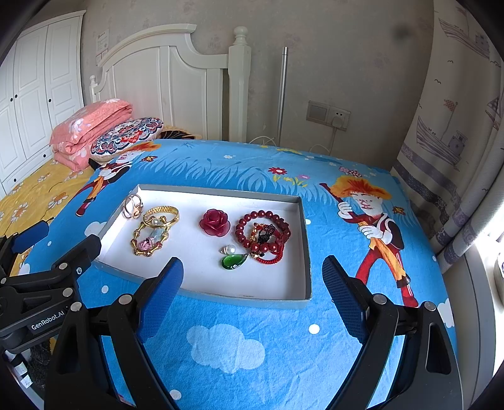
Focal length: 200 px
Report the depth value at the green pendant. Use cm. 23.9
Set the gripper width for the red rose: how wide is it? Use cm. 4.4
